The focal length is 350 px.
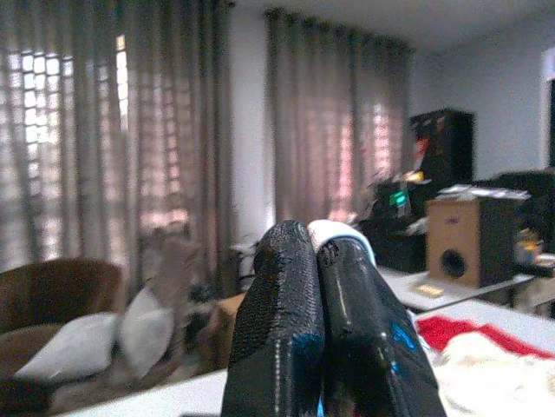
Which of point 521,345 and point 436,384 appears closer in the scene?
point 436,384

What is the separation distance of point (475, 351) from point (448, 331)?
0.459ft

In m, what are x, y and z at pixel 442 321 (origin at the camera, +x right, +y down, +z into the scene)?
(0.387, 0.265, 0.840)

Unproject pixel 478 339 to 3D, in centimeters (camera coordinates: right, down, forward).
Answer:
(40.1, 26.2, 71.3)

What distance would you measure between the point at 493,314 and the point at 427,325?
239mm

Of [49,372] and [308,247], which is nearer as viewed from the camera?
[308,247]

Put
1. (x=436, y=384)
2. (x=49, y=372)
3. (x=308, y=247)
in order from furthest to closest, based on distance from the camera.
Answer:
(x=49, y=372), (x=308, y=247), (x=436, y=384)

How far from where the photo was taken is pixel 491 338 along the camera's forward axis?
738 millimetres

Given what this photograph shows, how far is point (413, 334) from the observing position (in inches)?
2.59

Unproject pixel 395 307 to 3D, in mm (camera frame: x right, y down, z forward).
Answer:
(22, 19, 68)

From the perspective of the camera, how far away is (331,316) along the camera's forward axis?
6.5 cm

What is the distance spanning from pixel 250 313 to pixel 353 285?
0.81 inches

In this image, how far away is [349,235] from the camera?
87 millimetres

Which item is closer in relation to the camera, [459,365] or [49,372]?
[459,365]

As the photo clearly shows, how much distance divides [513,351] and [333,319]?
2.679ft

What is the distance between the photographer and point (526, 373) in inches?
22.20

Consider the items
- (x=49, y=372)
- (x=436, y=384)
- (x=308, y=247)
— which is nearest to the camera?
(x=436, y=384)

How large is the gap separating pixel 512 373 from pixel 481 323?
310 mm

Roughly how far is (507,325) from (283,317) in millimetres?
1008

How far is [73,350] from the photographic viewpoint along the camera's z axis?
108.1 cm

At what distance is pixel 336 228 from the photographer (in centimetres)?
9.1

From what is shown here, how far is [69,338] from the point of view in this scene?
1.09 m

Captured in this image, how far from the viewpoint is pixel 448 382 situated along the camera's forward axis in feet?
1.83
